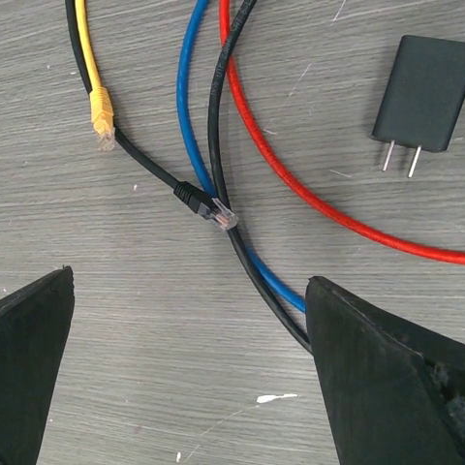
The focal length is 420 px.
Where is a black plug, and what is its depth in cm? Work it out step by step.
Position in the image: (434, 65)
Endpoints: (385, 93), (457, 115)
Size in the image = sqrt((457 - 385)**2 + (115 - 93)**2) = 75 px
Actual size ~ 3.4 cm
Depth = focal length * actual size / size in the image = 420 * 3.4 / 75 = 19.0 cm
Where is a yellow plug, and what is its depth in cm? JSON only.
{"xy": [101, 99], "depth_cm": 26.6}
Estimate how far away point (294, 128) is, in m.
0.24
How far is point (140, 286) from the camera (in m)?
0.29
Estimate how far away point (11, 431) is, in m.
0.10
